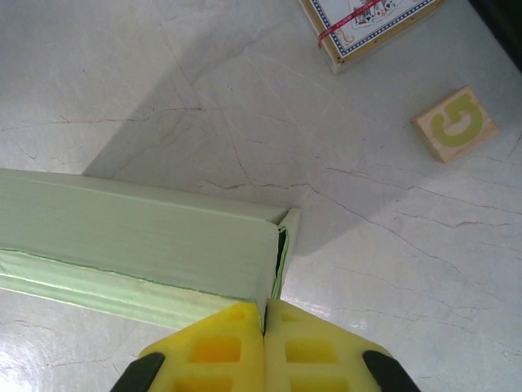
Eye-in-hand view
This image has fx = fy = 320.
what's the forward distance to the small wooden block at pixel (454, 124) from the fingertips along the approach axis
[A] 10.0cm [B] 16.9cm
A
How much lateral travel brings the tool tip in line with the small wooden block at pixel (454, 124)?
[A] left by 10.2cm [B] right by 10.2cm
B
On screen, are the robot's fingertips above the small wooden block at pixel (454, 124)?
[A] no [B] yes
A
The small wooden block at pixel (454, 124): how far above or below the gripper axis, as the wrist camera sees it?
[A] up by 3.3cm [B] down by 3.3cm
A
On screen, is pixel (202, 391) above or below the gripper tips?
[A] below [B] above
A
